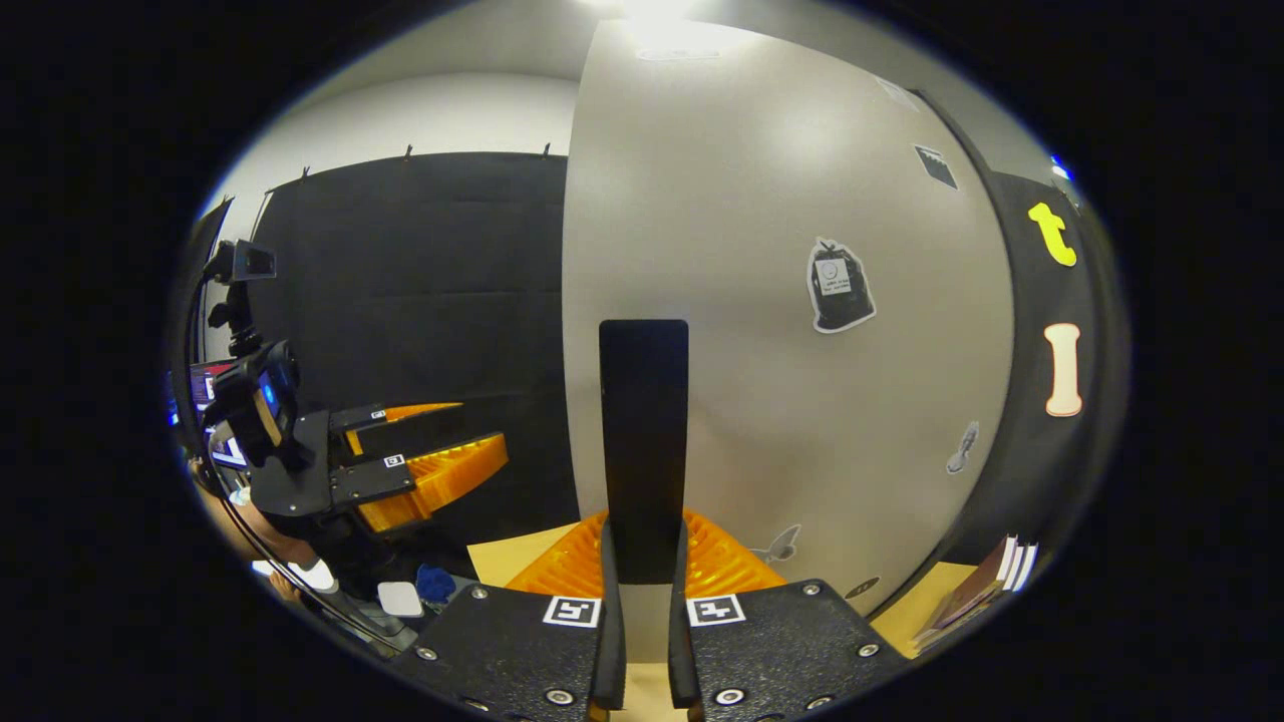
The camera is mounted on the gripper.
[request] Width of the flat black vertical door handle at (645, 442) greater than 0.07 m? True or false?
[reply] false
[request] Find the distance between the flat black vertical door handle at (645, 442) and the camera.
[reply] about 0.108 m
